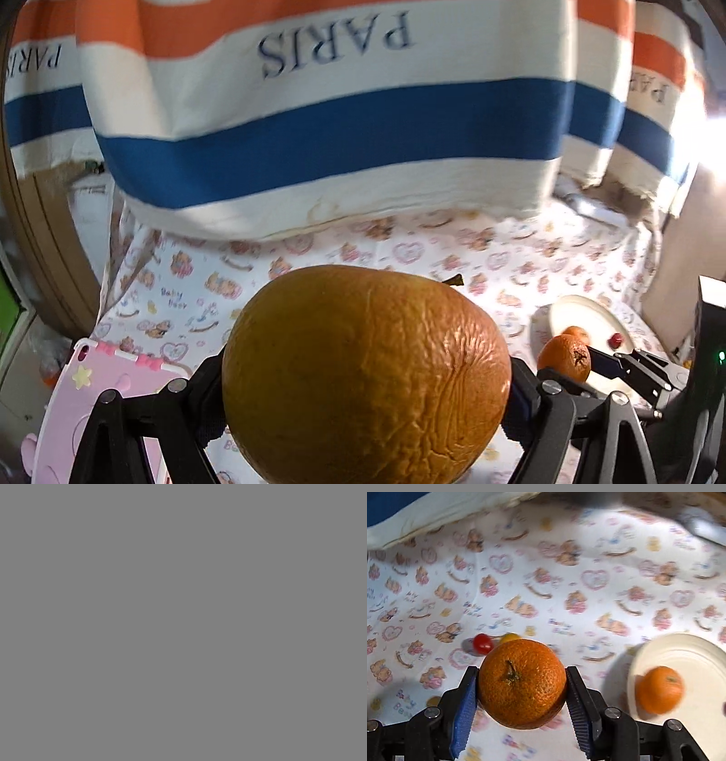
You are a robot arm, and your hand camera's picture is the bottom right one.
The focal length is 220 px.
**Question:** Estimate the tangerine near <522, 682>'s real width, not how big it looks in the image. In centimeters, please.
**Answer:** roughly 4.3 cm

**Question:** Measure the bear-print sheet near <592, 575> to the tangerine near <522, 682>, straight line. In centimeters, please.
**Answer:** roughly 21.1 cm

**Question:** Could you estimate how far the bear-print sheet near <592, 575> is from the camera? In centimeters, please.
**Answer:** roughly 26.7 cm

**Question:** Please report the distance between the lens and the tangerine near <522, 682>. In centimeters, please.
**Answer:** roughly 9.6 cm

